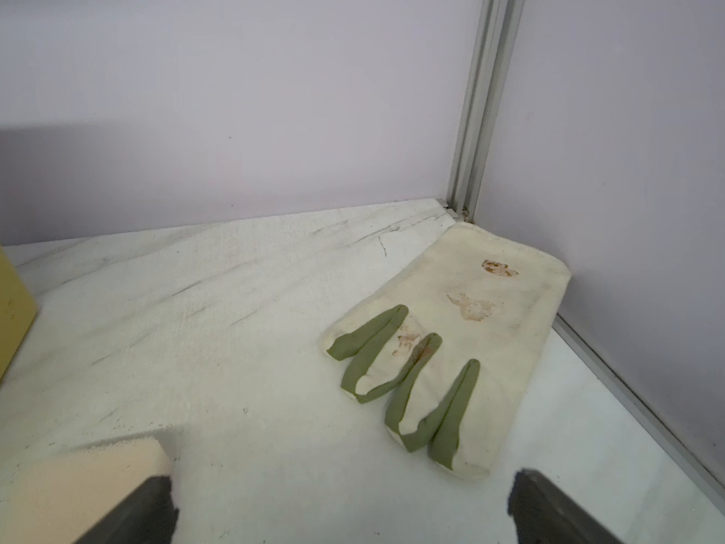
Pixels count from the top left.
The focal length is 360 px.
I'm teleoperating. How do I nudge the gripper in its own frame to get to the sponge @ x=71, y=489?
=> 153 millimetres left, 100 millimetres down, 71 millimetres forward
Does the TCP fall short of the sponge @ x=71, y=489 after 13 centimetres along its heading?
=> No
